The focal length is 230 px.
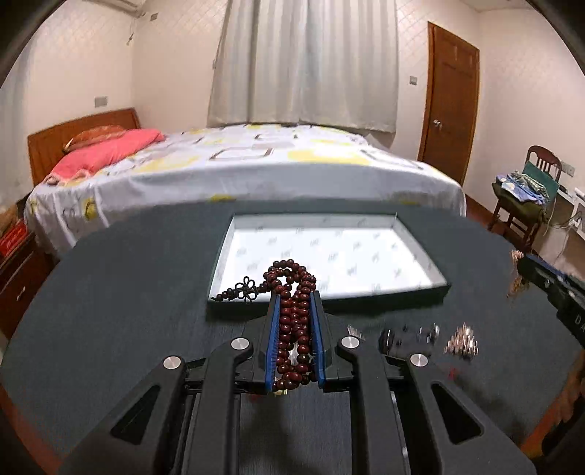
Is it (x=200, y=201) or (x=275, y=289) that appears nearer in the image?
(x=275, y=289)

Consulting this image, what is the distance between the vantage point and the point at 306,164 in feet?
1.961

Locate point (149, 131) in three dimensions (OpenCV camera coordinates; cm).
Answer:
(-106.2, -82.3, 121.8)

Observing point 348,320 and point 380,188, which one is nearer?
point 348,320

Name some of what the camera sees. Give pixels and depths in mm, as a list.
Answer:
- tray (219, 263): 303 mm
- dark table (121, 292): 269 mm

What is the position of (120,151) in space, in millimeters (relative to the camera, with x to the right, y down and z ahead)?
(-1005, -535, 913)

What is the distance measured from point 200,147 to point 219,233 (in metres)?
0.723

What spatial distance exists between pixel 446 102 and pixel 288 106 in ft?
5.503

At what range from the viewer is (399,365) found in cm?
6.4

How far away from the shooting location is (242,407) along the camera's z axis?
0.165 m

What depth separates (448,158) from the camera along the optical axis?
1.958 meters

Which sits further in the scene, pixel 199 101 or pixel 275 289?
pixel 199 101

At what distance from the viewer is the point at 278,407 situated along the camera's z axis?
0.168m

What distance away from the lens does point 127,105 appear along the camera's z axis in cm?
139.8

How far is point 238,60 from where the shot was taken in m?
1.364

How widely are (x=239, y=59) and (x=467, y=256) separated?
204.5 centimetres

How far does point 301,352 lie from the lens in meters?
0.098

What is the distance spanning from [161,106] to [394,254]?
2291mm
